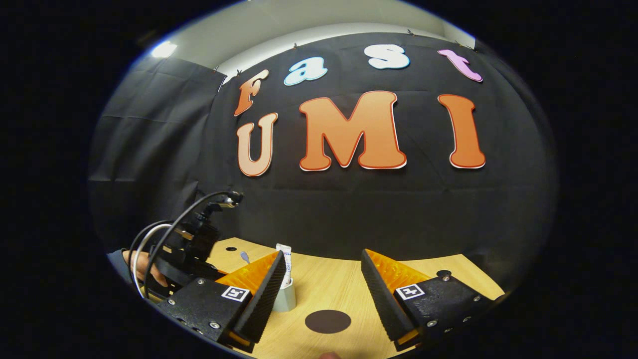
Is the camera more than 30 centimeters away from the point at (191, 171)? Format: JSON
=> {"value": true}
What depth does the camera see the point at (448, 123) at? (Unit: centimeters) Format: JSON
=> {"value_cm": 35.1}
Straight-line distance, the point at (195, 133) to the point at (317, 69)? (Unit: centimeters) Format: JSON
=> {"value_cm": 90.5}
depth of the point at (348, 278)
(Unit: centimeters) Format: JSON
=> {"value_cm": 39.3}
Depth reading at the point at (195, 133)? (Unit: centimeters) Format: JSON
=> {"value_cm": 79.0}
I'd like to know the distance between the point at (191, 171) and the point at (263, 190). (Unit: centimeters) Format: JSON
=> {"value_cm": 62.7}
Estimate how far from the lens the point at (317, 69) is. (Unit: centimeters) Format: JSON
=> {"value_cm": 56.3}
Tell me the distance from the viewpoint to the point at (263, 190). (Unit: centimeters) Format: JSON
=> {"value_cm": 66.3}
